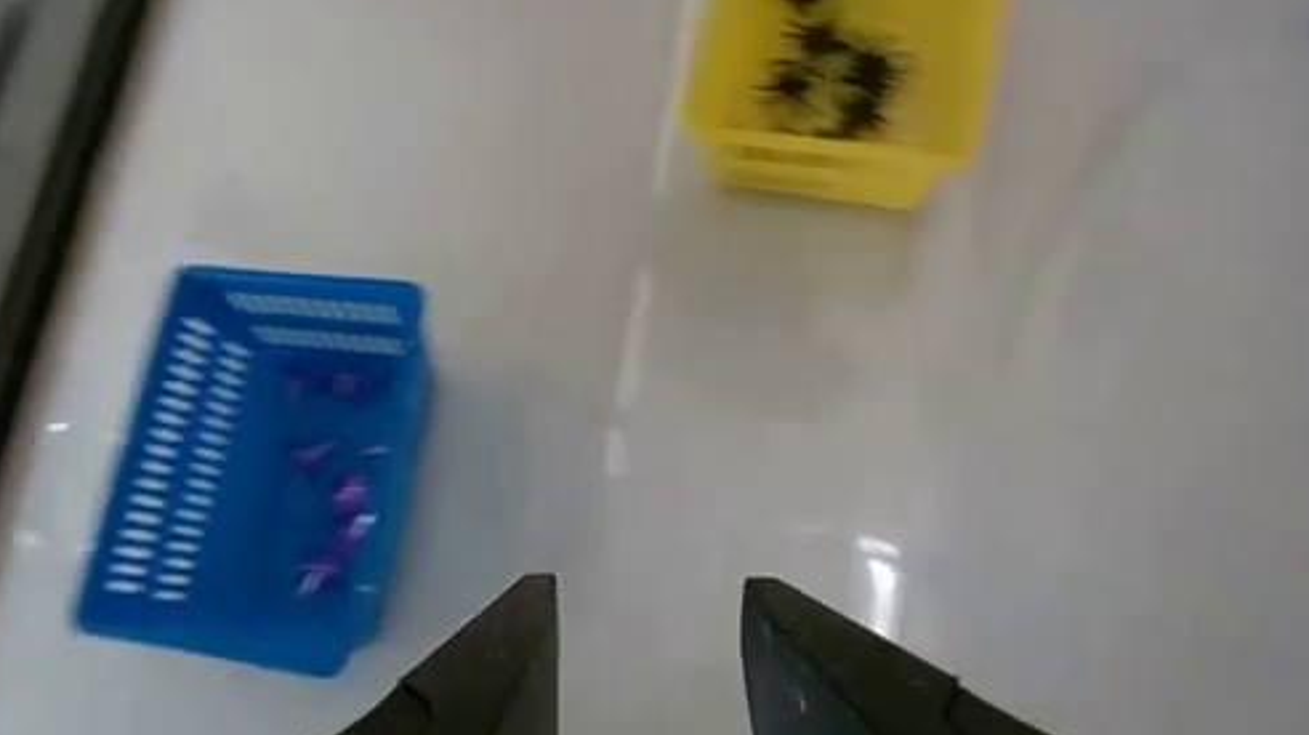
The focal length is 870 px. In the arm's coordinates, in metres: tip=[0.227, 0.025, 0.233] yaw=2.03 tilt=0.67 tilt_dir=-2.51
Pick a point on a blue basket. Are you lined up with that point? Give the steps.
Blue basket: at (262, 470)
Where the gripper would land if lowered straight down: (686, 702)
Error right in the image ≈ -0.186 m
Error up in the image ≈ 0.102 m
Image right, in the arm's axes = (cos(yaw), sin(yaw)) = (cos(2.03), sin(2.03)) = (-0.443, 0.896)
Image up, in the arm's axes = (-sin(yaw), cos(yaw)) = (-0.896, -0.443)
Move = error right × image right + error up × image up = -0.186 × (-0.443, 0.896) + 0.102 × (-0.896, -0.443) = (-0.009, -0.212) m
Goal = tip + move = (0.227, 0.025) + (-0.009, -0.212) = (0.218, -0.187) m
Distance to move = √((-0.009)² + (-0.212)²) = 0.212 m
Lined up (within 0.02 m)? 0.212 ≥ 0.02, so no
